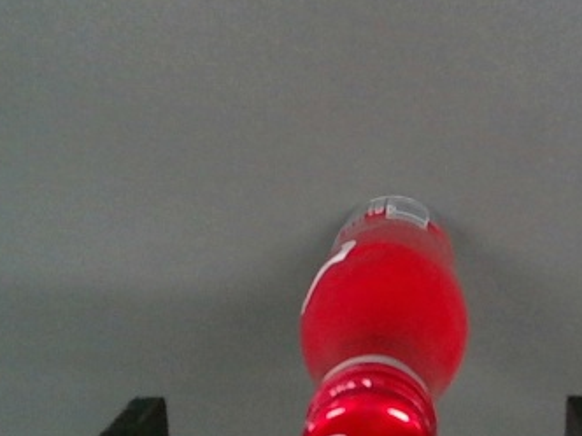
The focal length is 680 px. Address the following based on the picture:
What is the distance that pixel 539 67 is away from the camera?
290 mm

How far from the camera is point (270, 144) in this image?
314 mm

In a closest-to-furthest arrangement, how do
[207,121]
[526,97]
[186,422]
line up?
[526,97] → [207,121] → [186,422]

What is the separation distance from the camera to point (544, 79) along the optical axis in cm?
29.1

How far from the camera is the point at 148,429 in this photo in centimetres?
14.2

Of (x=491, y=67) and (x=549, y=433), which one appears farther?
(x=549, y=433)

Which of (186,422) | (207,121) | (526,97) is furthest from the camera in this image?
(186,422)

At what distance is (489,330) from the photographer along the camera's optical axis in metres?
0.31

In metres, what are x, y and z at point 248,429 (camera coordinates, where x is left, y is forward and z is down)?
(0.019, 0.340, 0.102)

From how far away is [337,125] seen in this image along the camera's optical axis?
308 mm

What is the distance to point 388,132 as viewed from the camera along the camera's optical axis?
12.00 inches

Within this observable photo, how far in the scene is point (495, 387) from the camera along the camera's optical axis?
31.9 centimetres

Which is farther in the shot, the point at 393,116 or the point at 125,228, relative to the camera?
the point at 125,228

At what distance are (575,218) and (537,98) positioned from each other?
5.9cm

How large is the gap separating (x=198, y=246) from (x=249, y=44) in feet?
0.32

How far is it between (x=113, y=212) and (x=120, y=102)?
0.05 meters

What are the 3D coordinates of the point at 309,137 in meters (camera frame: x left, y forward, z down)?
(-0.009, 0.310, -0.037)

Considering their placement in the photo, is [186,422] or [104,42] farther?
[186,422]

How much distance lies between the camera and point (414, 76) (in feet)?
0.98

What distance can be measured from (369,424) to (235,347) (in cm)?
19.3

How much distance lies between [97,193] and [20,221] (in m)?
0.04

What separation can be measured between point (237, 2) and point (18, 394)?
214 mm

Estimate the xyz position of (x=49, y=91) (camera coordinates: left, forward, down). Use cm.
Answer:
(10.8, 32.4, -5.8)
